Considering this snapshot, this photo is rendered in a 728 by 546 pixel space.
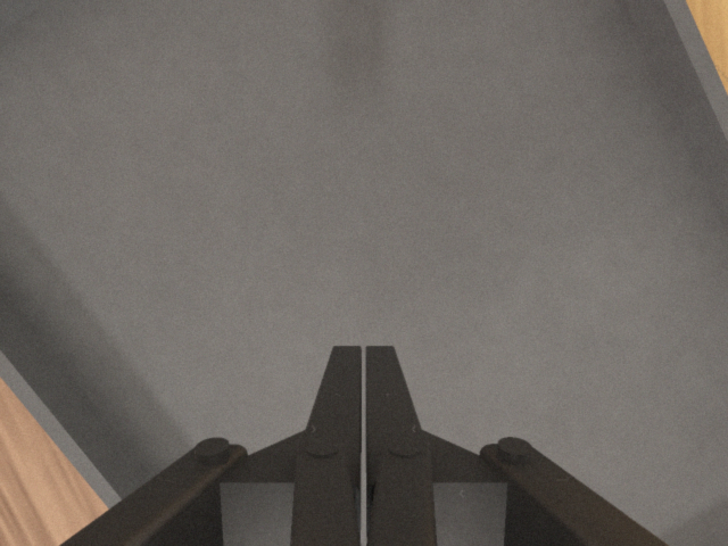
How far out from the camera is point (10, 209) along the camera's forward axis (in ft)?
0.462

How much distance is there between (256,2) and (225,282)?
81mm

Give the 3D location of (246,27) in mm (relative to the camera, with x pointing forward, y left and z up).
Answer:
(135, 33, 69)

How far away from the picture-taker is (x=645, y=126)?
5.67 inches

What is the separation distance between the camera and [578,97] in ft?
0.465

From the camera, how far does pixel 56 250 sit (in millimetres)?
144

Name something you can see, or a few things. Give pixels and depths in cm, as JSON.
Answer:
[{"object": "tray", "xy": [372, 223], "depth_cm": 14.6}]

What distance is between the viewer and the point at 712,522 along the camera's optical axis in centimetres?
16.9

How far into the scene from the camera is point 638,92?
14.2cm

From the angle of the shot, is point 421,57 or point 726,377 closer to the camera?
point 421,57

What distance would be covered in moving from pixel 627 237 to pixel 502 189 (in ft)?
0.142

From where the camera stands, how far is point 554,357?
0.511 ft

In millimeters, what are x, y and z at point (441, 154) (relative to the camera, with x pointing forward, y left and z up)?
(143, -23, 36)

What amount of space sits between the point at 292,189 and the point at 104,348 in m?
0.078

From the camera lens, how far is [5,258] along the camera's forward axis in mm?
143

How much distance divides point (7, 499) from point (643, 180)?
23.2 cm
